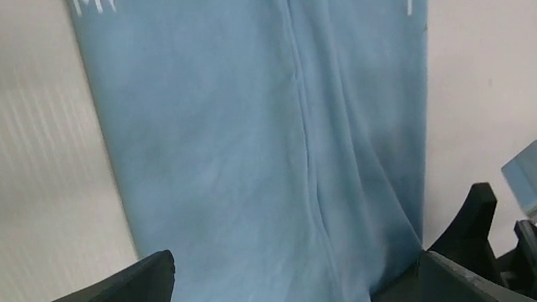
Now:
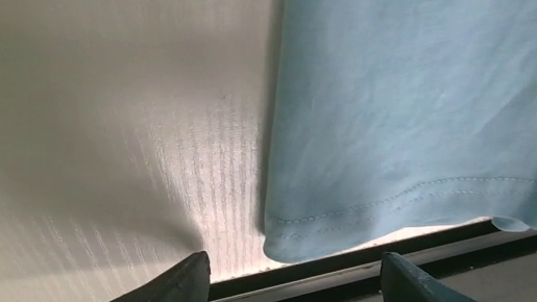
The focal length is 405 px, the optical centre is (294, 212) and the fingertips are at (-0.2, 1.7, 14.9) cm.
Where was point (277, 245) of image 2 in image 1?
out of view
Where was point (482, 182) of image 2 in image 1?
out of view
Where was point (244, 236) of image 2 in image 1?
out of view
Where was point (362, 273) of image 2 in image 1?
out of view
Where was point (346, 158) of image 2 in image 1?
out of view
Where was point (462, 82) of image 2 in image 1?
[257, 289]
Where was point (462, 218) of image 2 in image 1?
out of view
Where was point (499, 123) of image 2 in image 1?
[291, 299]
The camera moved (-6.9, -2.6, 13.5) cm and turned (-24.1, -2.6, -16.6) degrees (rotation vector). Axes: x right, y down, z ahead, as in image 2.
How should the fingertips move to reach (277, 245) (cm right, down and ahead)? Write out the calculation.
Match in image 1: out of view, so can't triangulate
Depth by eye ≈ 16.2 cm
Right of the camera = (x - centre x) × depth / focal length = (277 - 294) × 16.2 / 405 = -0.7 cm
Down from the camera = (y - centre y) × depth / focal length = (245 - 212) × 16.2 / 405 = 1.3 cm
Offset = (right, down, depth) - fingertips = (-0.7, 1.3, 16.2) - (-0.2, 1.7, 14.9) = (-0.5, -0.4, 1.3) cm
Would the fingertips close on that exact spot? maybe
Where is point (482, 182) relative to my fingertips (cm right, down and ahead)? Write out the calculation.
Match in image 1: out of view, so can't triangulate
Depth by eye ≈ 17.8 cm
Right of the camera = (x - centre x) × depth / focal length = (482 - 294) × 17.8 / 405 = 8.3 cm
Down from the camera = (y - centre y) × depth / focal length = (182 - 212) × 17.8 / 405 = -1.3 cm
Offset = (right, down, depth) - fingertips = (8.3, -1.3, 17.8) - (-0.2, 1.7, 14.9) = (8.5, -3.0, 2.9) cm
Would the fingertips close on that exact spot? no
